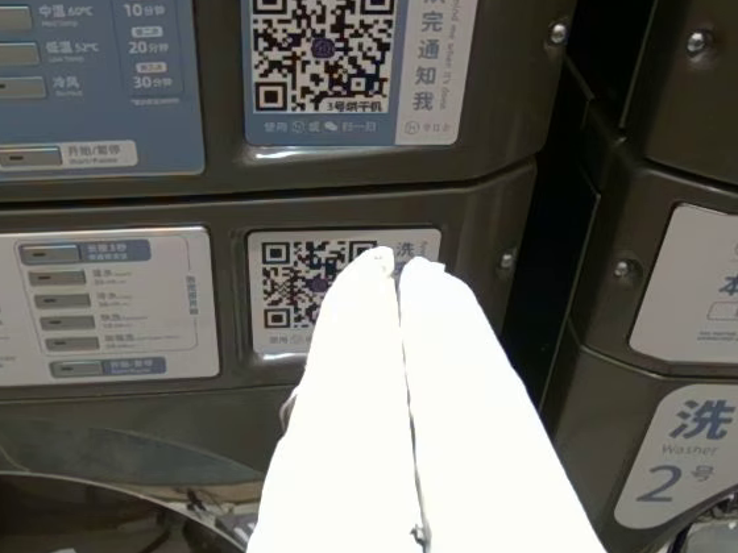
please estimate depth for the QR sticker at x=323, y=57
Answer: approx. 384 mm
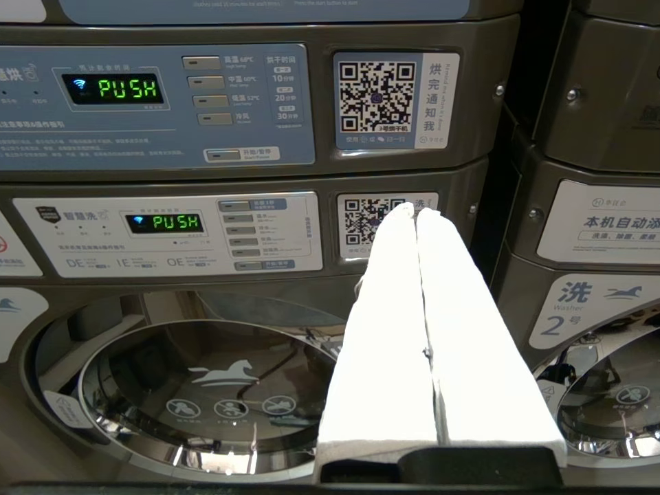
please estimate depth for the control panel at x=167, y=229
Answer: approx. 460 mm
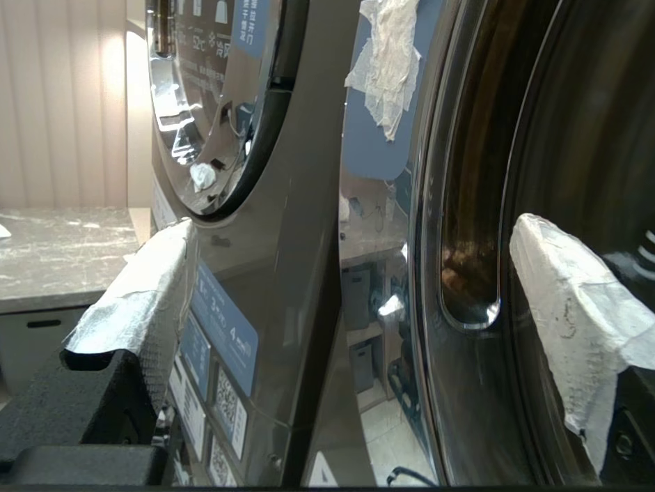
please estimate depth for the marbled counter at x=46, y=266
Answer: approx. 1138 mm
